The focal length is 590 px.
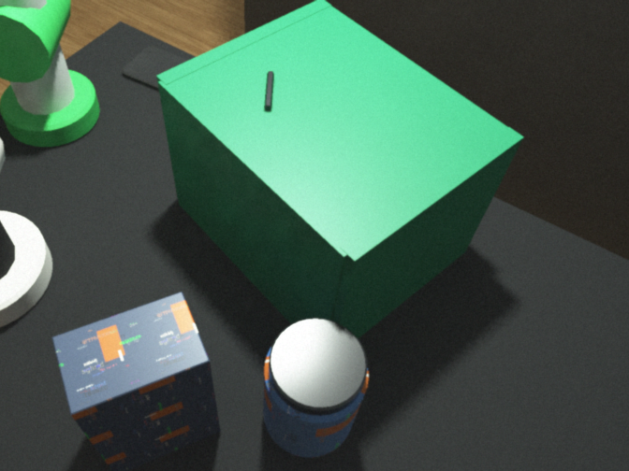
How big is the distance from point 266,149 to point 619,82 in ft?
2.19

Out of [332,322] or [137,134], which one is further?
[137,134]

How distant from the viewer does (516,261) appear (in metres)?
0.69

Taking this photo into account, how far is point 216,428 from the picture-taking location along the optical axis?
53.6 cm

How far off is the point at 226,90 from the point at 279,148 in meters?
0.09

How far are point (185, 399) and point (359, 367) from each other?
0.14 metres

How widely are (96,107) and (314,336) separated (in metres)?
0.47

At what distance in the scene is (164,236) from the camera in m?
0.67

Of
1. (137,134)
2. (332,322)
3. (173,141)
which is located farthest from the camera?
(137,134)

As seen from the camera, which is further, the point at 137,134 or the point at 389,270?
the point at 137,134

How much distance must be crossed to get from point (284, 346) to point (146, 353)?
0.11 meters

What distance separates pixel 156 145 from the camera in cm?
75.2

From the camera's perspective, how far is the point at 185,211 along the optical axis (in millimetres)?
694

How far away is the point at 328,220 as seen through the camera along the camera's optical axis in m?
0.47

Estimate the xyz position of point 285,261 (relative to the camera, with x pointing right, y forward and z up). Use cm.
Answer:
(-2.7, 54.3, -2.4)

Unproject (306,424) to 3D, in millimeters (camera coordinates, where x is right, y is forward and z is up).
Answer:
(-6, 465, -148)

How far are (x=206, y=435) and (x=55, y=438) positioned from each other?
0.14 metres

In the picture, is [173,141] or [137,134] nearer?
[173,141]

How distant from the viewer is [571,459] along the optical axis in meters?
0.56

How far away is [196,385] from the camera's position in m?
0.44

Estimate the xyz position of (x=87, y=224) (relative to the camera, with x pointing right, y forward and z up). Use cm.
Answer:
(-26.2, 67.1, 1.2)

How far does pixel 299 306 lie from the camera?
573 millimetres

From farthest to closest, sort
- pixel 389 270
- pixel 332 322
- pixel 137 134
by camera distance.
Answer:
pixel 137 134 → pixel 389 270 → pixel 332 322
